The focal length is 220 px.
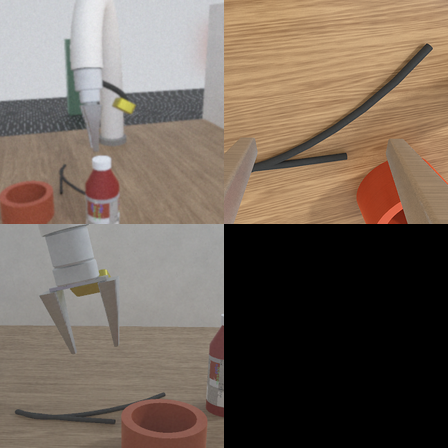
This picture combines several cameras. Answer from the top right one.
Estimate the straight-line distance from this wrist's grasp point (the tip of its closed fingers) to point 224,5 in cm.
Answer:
11.1

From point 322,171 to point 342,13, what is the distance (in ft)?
0.49

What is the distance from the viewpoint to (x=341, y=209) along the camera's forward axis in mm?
264

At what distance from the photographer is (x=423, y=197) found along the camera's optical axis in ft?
0.24

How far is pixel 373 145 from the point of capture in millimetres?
227

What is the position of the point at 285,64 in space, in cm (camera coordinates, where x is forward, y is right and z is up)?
(16.4, -3.8, 3.6)

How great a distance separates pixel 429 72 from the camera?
20.2 cm

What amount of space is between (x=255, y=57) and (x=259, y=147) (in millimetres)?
82

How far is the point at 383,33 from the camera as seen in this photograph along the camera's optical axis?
0.17 metres

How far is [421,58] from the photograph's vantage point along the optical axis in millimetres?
185

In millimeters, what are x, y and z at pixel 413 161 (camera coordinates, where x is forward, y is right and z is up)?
(88, 30, -20)

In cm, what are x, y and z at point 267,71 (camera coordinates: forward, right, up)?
(16.3, -5.2, 3.1)

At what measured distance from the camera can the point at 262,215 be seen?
0.23m

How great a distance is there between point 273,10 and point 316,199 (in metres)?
0.20

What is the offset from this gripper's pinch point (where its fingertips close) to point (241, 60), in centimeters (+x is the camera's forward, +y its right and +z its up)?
(5.0, -6.1, 5.4)

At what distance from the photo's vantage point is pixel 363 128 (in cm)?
21.3

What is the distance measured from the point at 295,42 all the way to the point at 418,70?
11.1 centimetres

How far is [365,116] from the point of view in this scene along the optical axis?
207mm

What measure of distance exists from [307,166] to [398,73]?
12.3cm

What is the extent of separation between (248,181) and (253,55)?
12.4 cm
